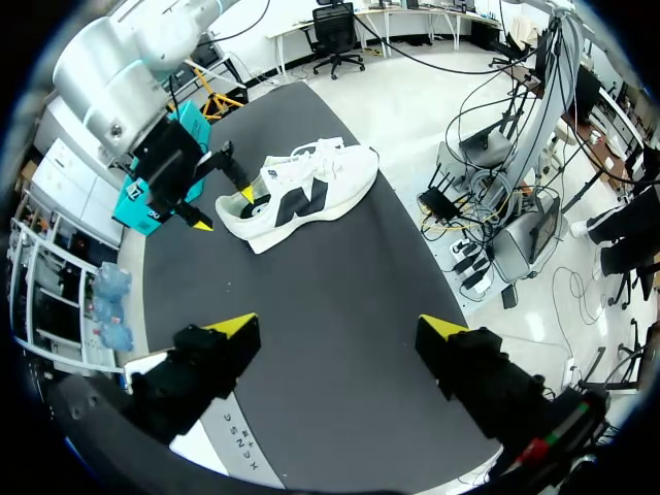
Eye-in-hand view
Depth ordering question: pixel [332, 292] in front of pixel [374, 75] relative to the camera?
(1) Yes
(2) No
1
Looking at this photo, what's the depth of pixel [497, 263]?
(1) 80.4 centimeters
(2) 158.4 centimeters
1
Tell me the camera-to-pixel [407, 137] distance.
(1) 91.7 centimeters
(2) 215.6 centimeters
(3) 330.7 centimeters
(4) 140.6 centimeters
4
